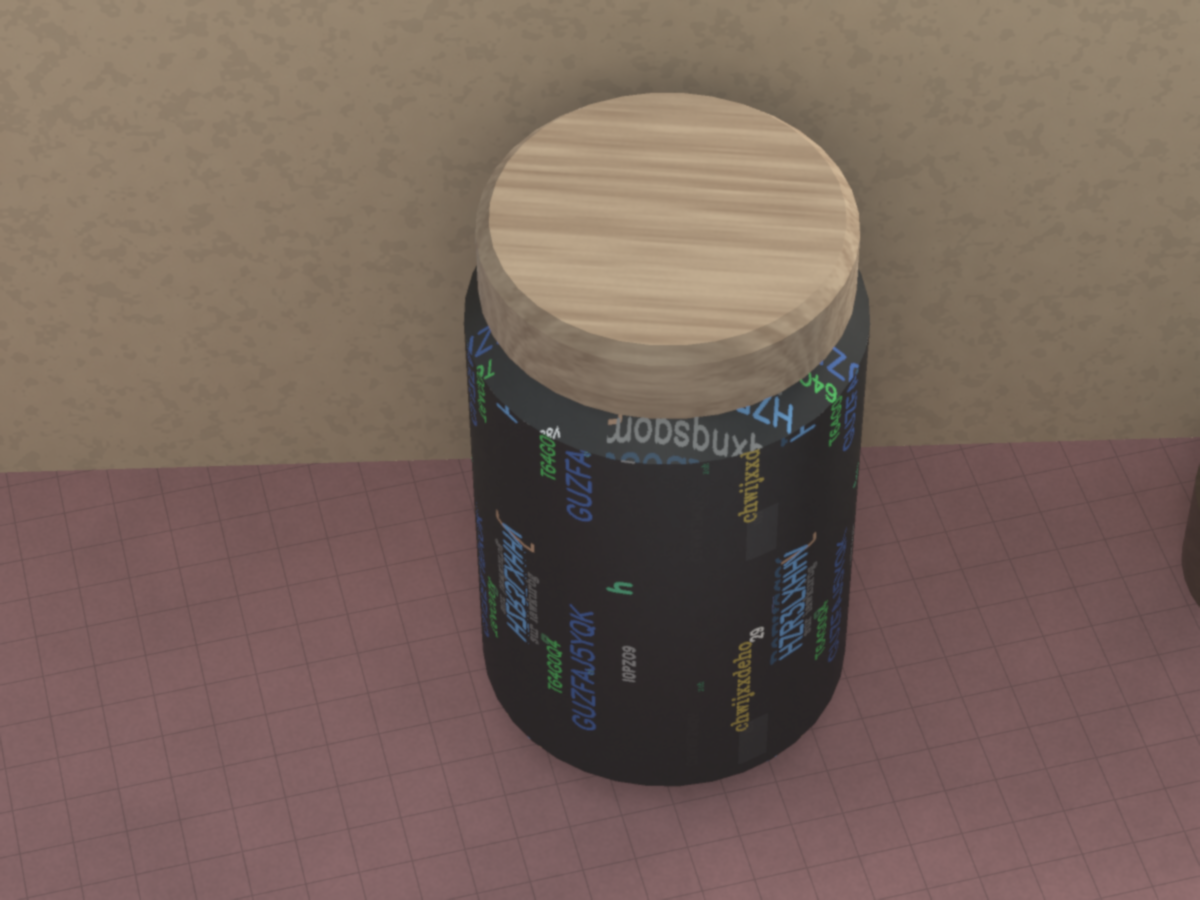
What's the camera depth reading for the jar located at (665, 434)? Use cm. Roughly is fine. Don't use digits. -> forty-seven centimetres
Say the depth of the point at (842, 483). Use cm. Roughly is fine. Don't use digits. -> fifty centimetres
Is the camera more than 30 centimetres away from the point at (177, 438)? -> yes
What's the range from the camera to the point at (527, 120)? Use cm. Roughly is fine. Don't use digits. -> fifty-two centimetres
